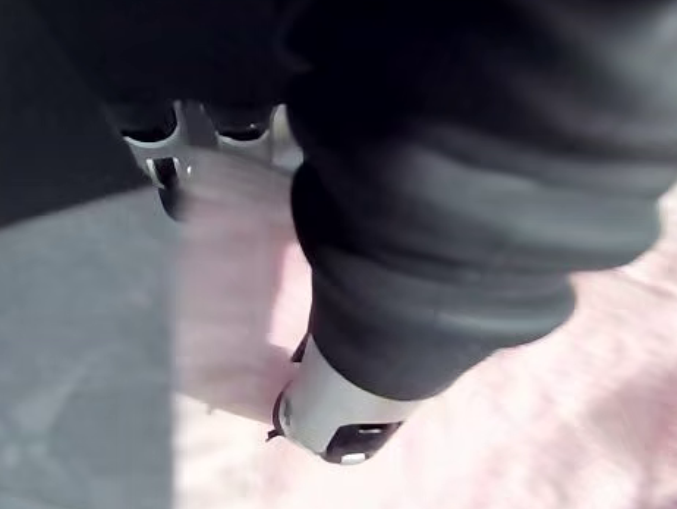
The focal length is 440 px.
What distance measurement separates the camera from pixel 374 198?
0.056 m

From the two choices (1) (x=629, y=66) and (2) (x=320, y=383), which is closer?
(1) (x=629, y=66)

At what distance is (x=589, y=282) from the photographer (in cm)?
14.8

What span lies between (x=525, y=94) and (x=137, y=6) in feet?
0.177

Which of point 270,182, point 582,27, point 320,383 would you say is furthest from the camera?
point 270,182

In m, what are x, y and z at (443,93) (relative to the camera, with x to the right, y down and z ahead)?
(0.011, -0.016, 0.049)

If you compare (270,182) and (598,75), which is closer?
(598,75)

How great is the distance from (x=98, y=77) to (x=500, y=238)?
0.238 ft

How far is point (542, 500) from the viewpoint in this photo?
13.9cm

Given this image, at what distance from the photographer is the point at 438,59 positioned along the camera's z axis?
48mm

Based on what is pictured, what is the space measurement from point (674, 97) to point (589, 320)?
4.51 inches

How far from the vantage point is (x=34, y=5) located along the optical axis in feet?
0.206

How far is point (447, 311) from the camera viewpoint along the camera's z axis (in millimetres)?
64

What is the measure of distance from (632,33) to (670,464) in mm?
148

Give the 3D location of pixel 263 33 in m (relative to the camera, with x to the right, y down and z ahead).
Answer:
(-0.012, -0.033, 0.069)

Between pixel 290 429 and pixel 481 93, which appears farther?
pixel 290 429

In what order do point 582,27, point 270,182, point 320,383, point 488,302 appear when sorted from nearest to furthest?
point 582,27 → point 488,302 → point 320,383 → point 270,182

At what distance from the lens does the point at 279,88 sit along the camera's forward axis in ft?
0.254

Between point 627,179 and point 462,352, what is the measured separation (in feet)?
0.105

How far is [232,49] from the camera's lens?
0.073m

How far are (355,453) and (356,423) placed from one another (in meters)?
0.018

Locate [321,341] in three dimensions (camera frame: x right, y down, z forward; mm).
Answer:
(-3, 16, 79)

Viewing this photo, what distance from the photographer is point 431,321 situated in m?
0.064
